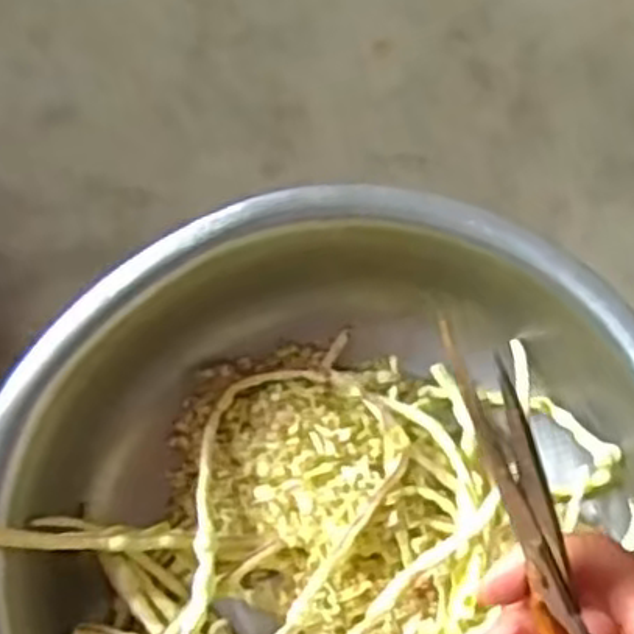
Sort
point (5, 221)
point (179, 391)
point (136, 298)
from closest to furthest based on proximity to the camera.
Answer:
point (136, 298) → point (179, 391) → point (5, 221)

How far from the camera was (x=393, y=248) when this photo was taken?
0.518 metres

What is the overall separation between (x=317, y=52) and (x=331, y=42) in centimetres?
2.0

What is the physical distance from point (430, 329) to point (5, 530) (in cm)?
25.1

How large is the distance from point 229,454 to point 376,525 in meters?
0.095

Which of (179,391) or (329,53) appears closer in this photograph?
(179,391)

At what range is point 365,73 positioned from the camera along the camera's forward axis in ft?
3.627

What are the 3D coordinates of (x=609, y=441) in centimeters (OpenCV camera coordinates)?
(15.7, 6.7, 51.8)

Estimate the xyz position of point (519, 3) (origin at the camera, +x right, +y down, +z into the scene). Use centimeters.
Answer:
(23.0, -35.1, 113.6)

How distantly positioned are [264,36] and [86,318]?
2.307ft

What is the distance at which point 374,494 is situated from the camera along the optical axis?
0.519 metres

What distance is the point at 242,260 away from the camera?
0.518 meters

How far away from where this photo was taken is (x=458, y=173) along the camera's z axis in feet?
3.422

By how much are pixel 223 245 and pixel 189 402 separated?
103mm

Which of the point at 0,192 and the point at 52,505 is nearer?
the point at 52,505

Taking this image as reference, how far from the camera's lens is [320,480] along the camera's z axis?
0.524 m

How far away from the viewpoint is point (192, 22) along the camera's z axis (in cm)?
114.1

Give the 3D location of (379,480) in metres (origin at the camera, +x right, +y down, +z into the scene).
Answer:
(0.033, 0.087, 0.523)

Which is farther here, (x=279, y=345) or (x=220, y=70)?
(x=220, y=70)

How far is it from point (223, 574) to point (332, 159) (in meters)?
0.622

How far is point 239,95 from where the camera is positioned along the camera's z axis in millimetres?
1102

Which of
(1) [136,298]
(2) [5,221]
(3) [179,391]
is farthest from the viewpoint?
(2) [5,221]

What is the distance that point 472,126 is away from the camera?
3.508ft
